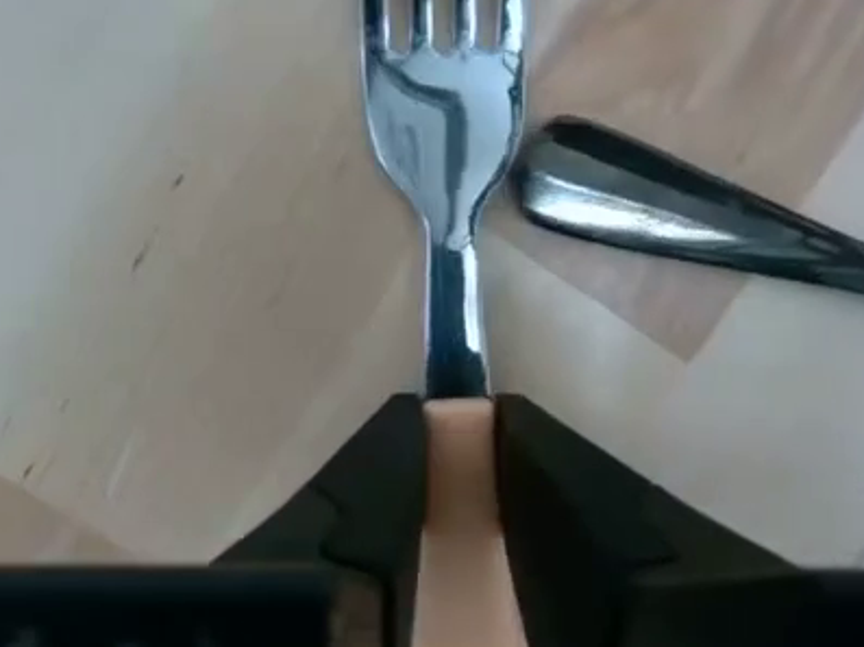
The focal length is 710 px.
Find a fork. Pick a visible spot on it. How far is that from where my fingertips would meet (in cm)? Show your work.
Where the fingertips would meet: at (458, 429), depth: about 10.9 cm
Fork: at (442, 94), depth: about 8.7 cm
Ahead = object depth - fingertip depth = 8.7 - 10.9 = -2.2 cm
Right of the fingertips: about -0.4 cm
Down from the fingertips: about -4.5 cm
Straight-line distance = sqrt(ahead^2 + right^2 + down^2) = sqrt((-2.2)^2 + (-0.4)^2 + (-4.5)^2) = 5.0 cm
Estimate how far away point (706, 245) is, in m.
0.090
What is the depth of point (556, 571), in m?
0.076
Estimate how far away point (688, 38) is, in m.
0.087
